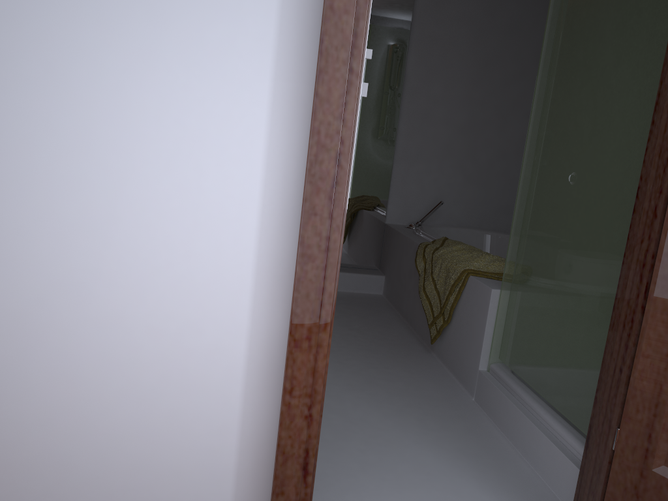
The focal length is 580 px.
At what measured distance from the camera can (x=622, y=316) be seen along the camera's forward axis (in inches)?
53.0

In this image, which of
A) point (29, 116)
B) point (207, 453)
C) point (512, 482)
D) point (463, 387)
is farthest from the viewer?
point (463, 387)

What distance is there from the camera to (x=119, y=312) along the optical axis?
114 cm

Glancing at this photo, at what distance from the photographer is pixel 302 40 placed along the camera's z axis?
109 centimetres

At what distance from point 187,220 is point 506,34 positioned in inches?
131

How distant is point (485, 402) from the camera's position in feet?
7.12

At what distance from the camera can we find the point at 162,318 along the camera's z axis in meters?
1.15

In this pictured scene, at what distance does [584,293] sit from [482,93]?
244 centimetres

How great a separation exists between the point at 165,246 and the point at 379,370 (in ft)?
5.02

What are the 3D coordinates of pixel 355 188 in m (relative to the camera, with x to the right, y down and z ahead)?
(0.14, -0.41, 3.82)

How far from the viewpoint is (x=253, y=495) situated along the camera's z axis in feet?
4.11

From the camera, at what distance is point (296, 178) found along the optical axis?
1139 mm

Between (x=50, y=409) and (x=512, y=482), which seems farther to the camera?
(x=512, y=482)

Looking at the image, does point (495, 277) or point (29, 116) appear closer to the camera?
point (29, 116)

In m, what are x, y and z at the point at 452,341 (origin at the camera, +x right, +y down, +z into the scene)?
(0.52, 0.40, 2.55)

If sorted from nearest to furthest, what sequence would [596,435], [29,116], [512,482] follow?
[29,116], [596,435], [512,482]

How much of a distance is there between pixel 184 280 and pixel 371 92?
2.84 metres

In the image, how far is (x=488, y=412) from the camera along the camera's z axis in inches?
84.3

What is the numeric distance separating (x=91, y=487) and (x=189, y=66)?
87 centimetres

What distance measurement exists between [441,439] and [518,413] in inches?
10.7

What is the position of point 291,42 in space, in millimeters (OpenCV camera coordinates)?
(-81, -391, 1090)

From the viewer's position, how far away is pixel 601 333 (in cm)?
162

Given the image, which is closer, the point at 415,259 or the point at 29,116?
the point at 29,116
